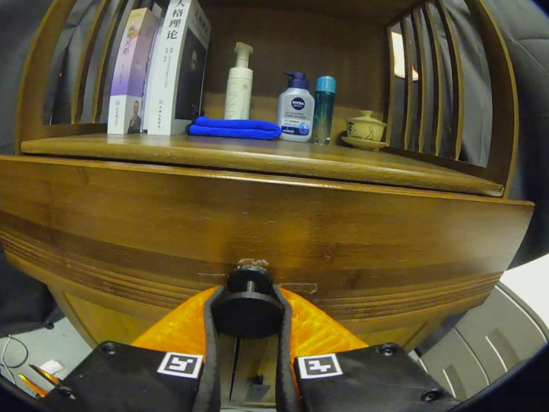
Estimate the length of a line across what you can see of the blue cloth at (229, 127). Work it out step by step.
Real span ≈ 13.3 cm
Edges: (189, 126), (281, 130)
Apparent span = √((281 − 189)² + (130 − 126)²) = 92 px
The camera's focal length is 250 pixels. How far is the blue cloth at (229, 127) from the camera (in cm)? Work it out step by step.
Depth = focal length × real span ÷ apparent span = 250 × 13.3 ÷ 92 = 36.1 cm
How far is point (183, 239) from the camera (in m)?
0.14
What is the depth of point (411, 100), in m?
0.36
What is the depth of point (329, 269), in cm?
14.5
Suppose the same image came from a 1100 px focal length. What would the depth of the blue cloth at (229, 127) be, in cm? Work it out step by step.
Depth = focal length × real span ÷ apparent span = 1100 × 13.3 ÷ 92 = 159.0 cm
